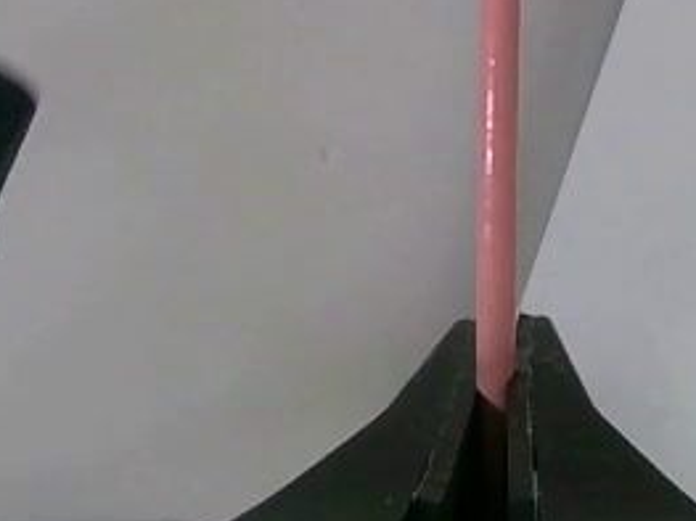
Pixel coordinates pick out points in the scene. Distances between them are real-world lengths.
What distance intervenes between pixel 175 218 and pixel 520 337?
675mm

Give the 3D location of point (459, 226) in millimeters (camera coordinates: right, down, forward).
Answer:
(94, -29, 874)

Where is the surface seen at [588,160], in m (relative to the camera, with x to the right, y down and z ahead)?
(0.181, -0.075, 0.770)

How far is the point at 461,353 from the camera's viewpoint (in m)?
0.127

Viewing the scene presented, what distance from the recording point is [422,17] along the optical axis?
80.8cm

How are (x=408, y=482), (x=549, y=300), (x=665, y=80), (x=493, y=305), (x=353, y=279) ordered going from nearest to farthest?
(x=408, y=482), (x=493, y=305), (x=665, y=80), (x=549, y=300), (x=353, y=279)

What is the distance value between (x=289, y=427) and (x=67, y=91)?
1.032ft

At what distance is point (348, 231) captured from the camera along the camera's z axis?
2.755ft

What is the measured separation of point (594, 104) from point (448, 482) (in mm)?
723

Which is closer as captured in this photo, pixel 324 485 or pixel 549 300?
pixel 324 485

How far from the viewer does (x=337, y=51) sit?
794mm

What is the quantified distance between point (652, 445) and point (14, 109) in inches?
20.34

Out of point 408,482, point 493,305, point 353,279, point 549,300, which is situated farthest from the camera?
point 353,279

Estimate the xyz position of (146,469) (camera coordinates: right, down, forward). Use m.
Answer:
(-0.147, 0.157, 0.838)

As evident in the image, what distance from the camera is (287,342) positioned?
851 mm

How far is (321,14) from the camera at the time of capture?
78.2 centimetres

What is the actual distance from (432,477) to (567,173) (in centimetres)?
72.1

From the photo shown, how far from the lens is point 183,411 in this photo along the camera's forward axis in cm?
83.7

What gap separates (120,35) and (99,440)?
0.296 metres

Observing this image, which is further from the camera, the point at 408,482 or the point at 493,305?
the point at 493,305

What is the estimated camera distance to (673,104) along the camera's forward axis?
2.270 feet

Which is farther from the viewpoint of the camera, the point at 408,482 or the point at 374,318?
the point at 374,318

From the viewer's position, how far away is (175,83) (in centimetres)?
76.1
